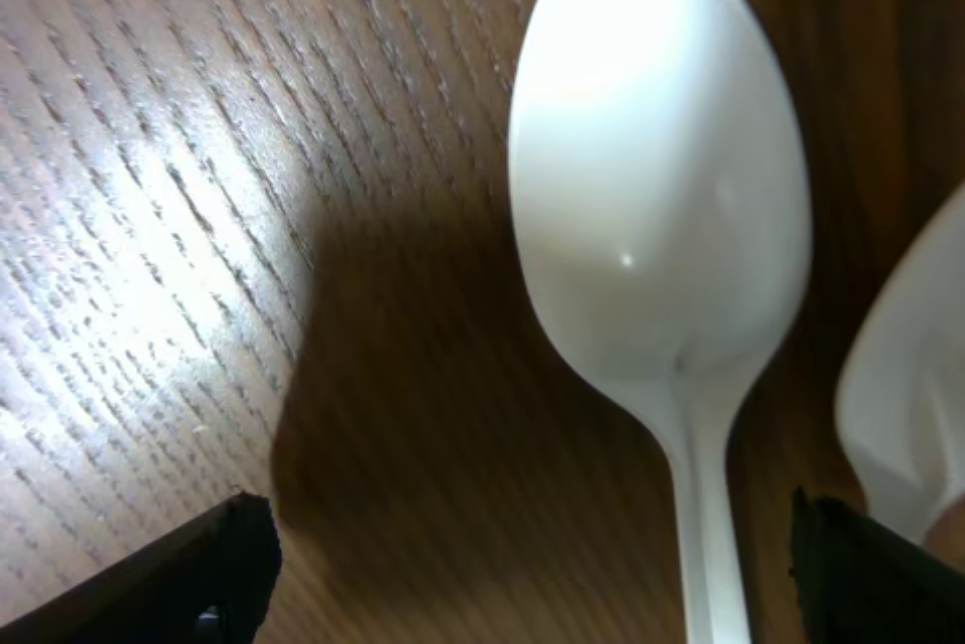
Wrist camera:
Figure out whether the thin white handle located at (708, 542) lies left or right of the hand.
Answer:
Right.
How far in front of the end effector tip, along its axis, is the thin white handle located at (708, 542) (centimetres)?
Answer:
0.9cm.
